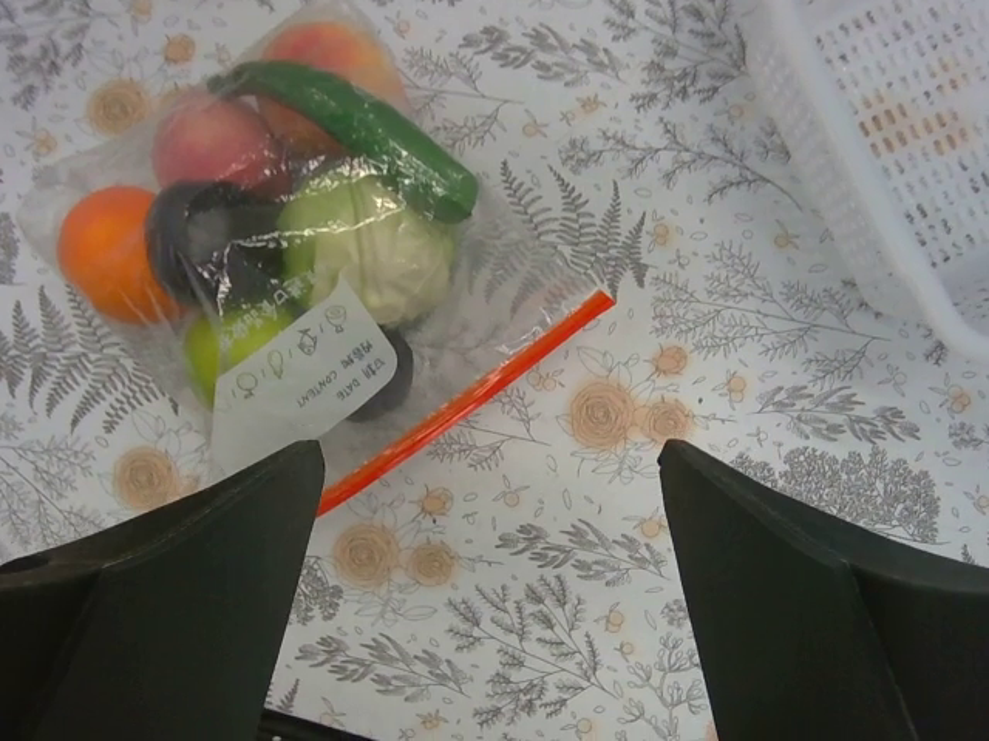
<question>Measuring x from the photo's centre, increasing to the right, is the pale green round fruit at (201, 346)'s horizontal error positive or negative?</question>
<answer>negative</answer>
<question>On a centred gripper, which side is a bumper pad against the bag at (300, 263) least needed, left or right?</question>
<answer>right</answer>
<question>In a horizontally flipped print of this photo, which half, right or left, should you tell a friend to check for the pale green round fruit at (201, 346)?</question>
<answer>right</answer>
